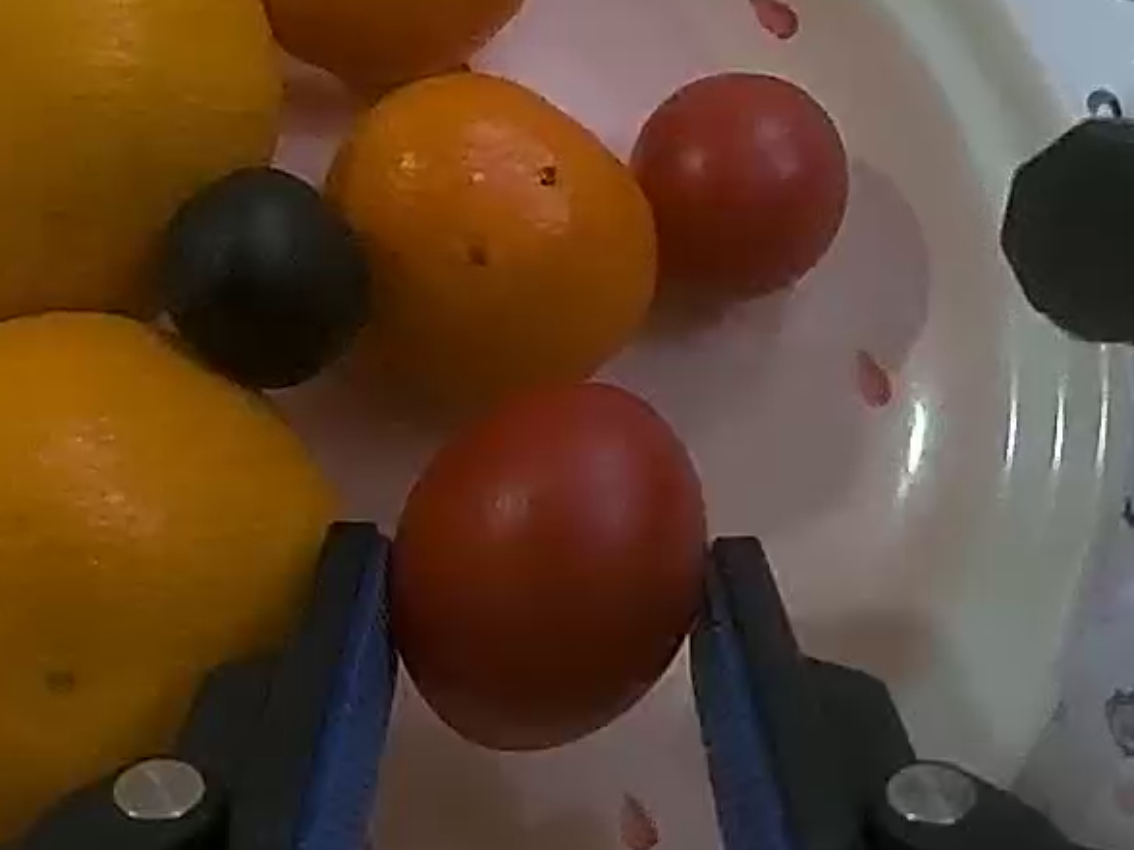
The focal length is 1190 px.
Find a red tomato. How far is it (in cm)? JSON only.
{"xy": [552, 565], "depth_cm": 10.6}
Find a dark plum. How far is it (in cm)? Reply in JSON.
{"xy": [267, 276], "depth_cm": 12.3}
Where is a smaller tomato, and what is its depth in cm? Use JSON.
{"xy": [739, 184], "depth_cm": 15.6}
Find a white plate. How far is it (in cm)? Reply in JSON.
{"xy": [996, 112], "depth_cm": 16.6}
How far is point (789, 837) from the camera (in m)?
0.076
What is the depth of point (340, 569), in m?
0.108
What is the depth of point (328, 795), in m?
0.081
